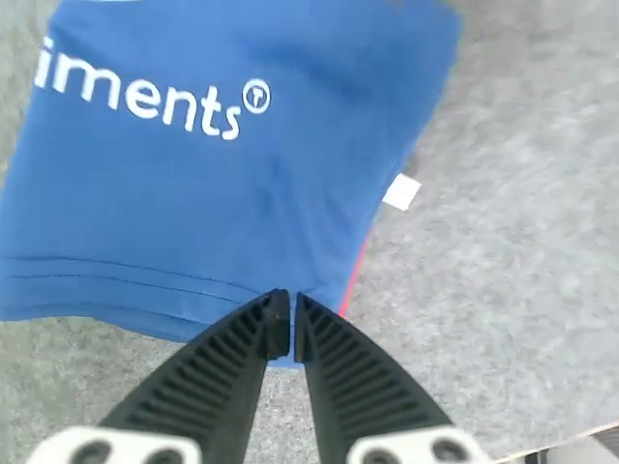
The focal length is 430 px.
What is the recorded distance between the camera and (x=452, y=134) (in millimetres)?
226

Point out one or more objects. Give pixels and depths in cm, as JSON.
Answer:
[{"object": "folded blue shirt", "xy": [213, 164], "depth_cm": 18.0}]

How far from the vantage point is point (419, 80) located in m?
0.18

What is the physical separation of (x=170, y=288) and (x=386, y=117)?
0.12 metres

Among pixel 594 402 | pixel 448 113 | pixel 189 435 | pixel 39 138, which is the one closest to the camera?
pixel 189 435

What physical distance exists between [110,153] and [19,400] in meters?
0.15

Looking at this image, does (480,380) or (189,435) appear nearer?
(189,435)

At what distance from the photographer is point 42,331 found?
219mm

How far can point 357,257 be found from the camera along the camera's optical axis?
0.651 ft

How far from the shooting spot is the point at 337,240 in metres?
0.19

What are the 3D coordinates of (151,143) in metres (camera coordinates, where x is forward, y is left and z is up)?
(0.173, 0.066, 0.035)

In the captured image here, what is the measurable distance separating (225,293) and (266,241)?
2.8 centimetres

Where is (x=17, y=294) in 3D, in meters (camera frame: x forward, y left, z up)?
(0.164, 0.113, -0.023)

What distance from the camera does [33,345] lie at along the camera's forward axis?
21.9cm

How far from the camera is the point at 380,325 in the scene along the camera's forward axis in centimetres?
25.0

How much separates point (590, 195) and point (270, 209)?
0.19m

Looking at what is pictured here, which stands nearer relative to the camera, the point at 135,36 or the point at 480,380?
the point at 135,36

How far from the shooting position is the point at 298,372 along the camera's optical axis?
0.814 feet
